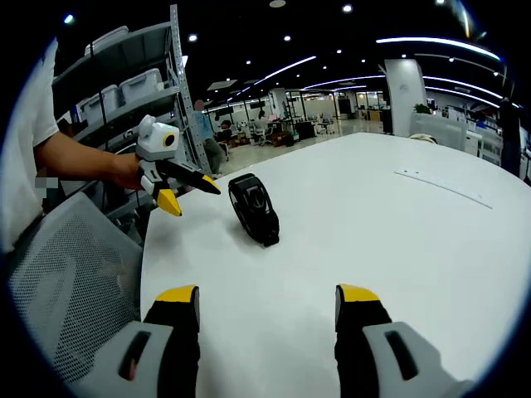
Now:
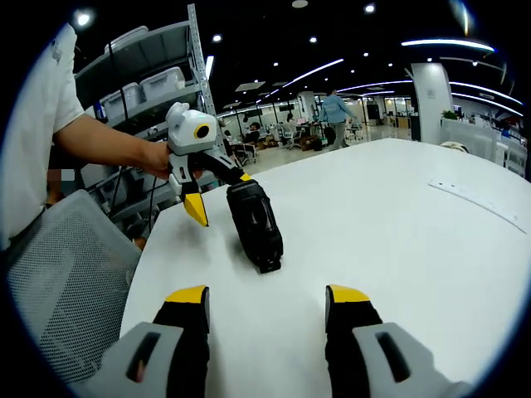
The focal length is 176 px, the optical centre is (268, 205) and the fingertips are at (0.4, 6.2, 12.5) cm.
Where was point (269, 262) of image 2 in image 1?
[269, 238]
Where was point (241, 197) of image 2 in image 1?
[245, 187]
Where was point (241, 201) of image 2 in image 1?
[246, 192]
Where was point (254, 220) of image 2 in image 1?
[258, 203]
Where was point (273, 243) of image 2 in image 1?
[271, 222]
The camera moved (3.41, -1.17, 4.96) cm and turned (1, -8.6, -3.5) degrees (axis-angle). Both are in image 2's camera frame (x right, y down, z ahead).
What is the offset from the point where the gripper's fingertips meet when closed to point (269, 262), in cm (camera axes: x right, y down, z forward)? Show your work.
Same point in image 1: (269, 238)
Lens distortion: small
Corrected for the turn = (269, 238) rotated by (-1, 8.6, 3.5) degrees = (294, 242)
Shift in x = 294 − 269 = 25 px
Pixels from centre = 294 − 268 = 26 px
Depth = (focal length × move right − pixels from centre × move ahead) / shift = (176 × 3.41 − 26 × 4.96) / 25 = (600.16 − 128.96) / 25 = 471.2 / 25 = 18.8 cm
Right of the camera ≈ 0.1 cm
Down from the camera ≈ 6.4 cm
Offset = (right, down, depth) − fingertips = (0.1, 6.4, 18.8) − (0.4, 6.2, 12.5) = (-0.3, 0.2, 6.3) cm
Between the fingers? no
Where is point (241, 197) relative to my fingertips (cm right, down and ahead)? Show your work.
Same point in image 1: (245, 187)
Lens distortion: small
Corrected for the turn = (245, 187) rotated by (-1, 8.6, 3.5) degrees = (273, 190)
Shift in x = 273 − 241 = 32 px
Pixels from centre = 273 − 268 = 5 px
Depth = (focal length × move right − pixels from centre × move ahead) / shift = (176 × 3.41 − 5 × 4.96) / 32 = (600.16 − 24.8) / 32 = 575.36 / 32 = 18.0 cm
Right of the camera = (x − centre x) × depth / focal length = (241 − 268) × 18.0 / 176 = -2.8 cm
Down from the camera = (y − centre y) × depth / focal length = (197 − 205) × 18.0 / 176 = -0.8 cm
Offset = (right, down, depth) − fingertips = (-2.8, -0.8, 18.0) − (0.4, 6.2, 12.5) = (-3.2, -7.0, 5.5) cm
Between the fingers? no
